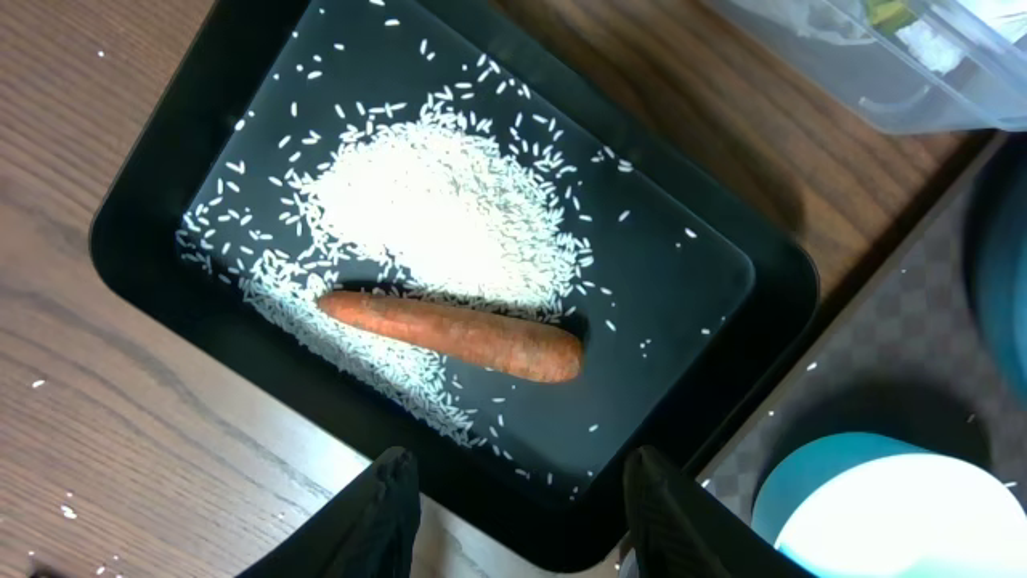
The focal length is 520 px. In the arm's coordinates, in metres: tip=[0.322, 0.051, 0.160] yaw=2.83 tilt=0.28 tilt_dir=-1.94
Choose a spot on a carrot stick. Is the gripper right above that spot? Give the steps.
Carrot stick: at (530, 350)
Going straight down, the gripper lands at: (511, 300)
Offset right in the picture ~ 0.008 m
Offset up in the picture ~ -0.019 m
Picture right, in the arm's axes = (cos(yaw), sin(yaw)) = (cos(2.83), sin(2.83)) = (-0.952, 0.307)
Picture up, in the arm's axes = (-sin(yaw), cos(yaw)) = (-0.307, -0.952)
Move = offset right * picture right + offset up * picture up = 0.008 * (-0.952, 0.307) + (-0.019) * (-0.307, -0.952) = (-0.002, 0.021) m
Goal = tip + move = (0.322, 0.051) + (-0.002, 0.021) = (0.320, 0.072) m
Distance to move = sqrt((-0.002)**2 + 0.021**2) = 0.021 m
Lined up (within 0.02 m)? 0.021 >= 0.02, so no
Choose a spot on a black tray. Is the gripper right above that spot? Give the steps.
Black tray: at (562, 530)
Going straight down, the gripper lands at: (511, 300)
Offset right in the picture ~ 0.027 m
Offset up in the picture ~ -0.119 m
Picture right, in the arm's axes = (cos(yaw), sin(yaw)) = (cos(2.83), sin(2.83)) = (-0.952, 0.307)
Picture up, in the arm's axes = (-sin(yaw), cos(yaw)) = (-0.307, -0.952)
Move = offset right * picture right + offset up * picture up = 0.027 * (-0.952, 0.307) + (-0.119) * (-0.307, -0.952) = (0.011, 0.122) m
Goal = tip + move = (0.322, 0.051) + (0.011, 0.122) = (0.333, 0.173) m
Distance to move = sqrt(0.011**2 + 0.122**2) = 0.122 m
Lined up (within 0.02 m)? 0.122 >= 0.02, so no
